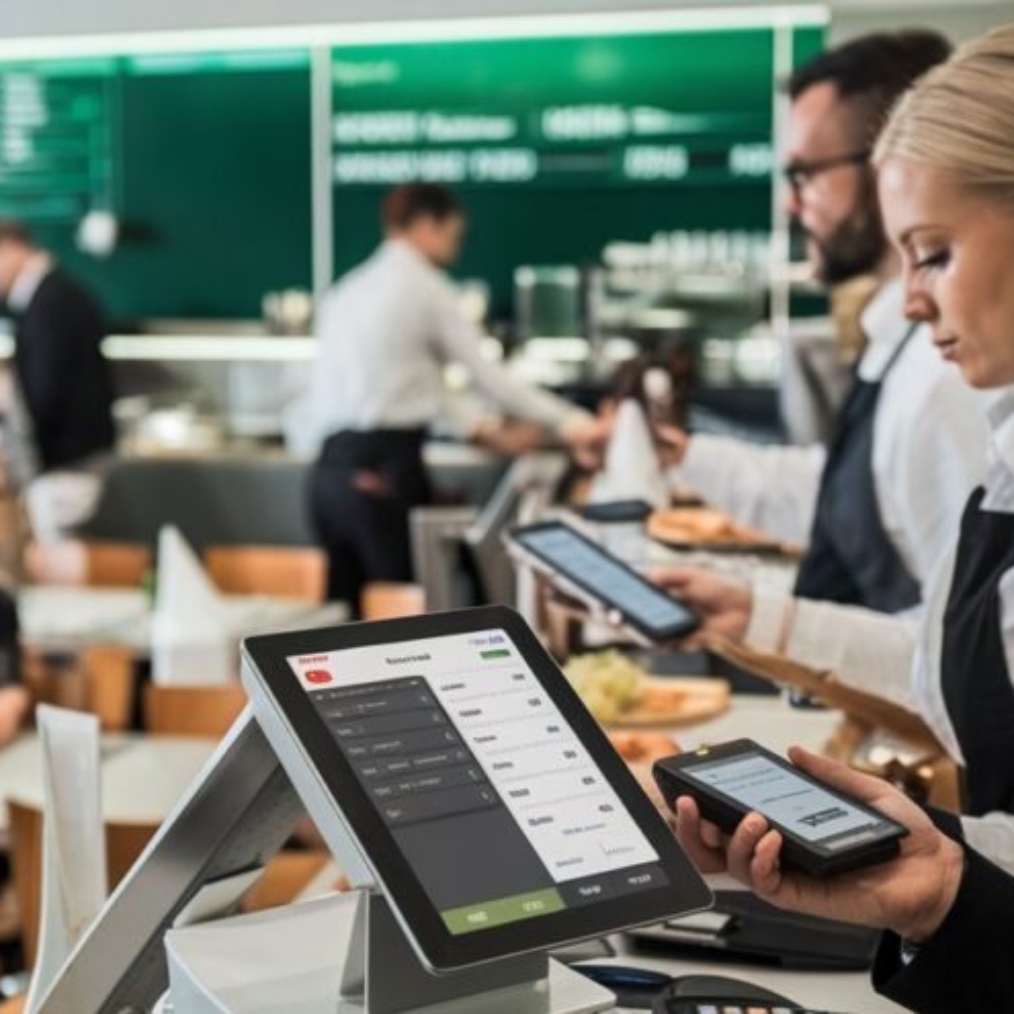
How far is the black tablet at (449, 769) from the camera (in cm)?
132.6
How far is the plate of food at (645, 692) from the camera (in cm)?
289.5
